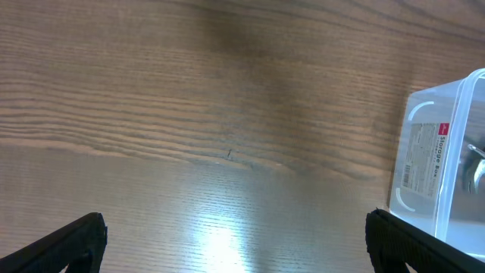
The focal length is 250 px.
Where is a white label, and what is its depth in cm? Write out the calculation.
Location: (428, 137)
Opposite edges: (418, 193), (431, 123)
Span in pixels = √((431 - 418)² + (193 - 123)²) = 71 px
Physical span ≈ 7.5 cm
Distance from the camera = focal length × physical span / span in pixels = 250 × 7.5 / 71 = 26.4 cm
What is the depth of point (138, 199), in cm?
32.0
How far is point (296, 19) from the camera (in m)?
0.310
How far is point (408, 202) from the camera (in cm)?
28.4
